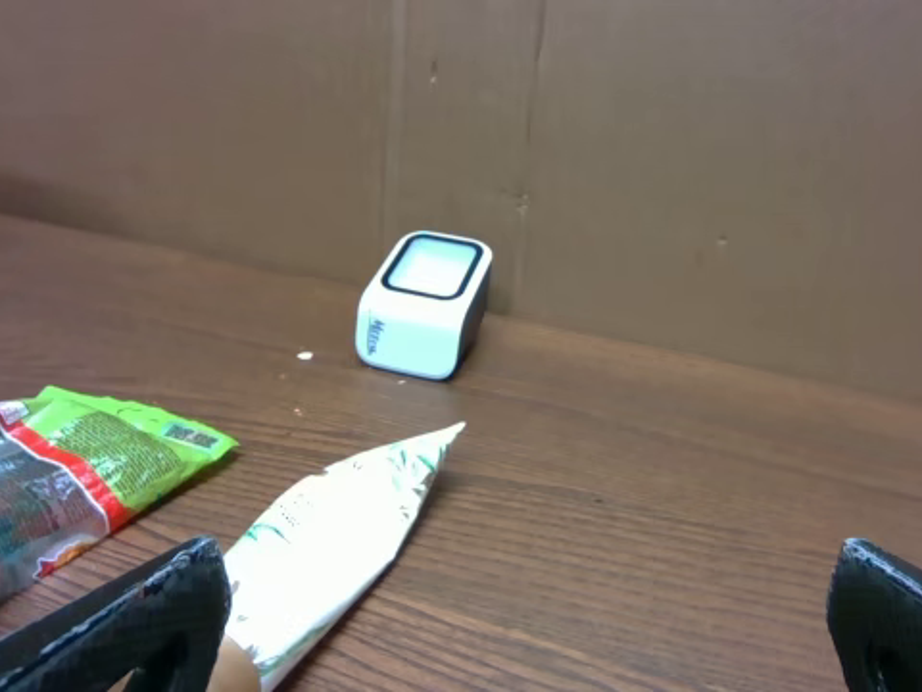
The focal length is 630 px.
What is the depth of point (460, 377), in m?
0.531
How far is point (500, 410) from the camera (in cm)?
49.3
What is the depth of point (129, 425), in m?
0.365
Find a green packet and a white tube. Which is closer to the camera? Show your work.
Green packet: at (62, 460), depth ~ 32.8 cm
White tube: at (310, 556), depth ~ 28.9 cm
Depths: 28.9 < 32.8
Closer to the camera: white tube
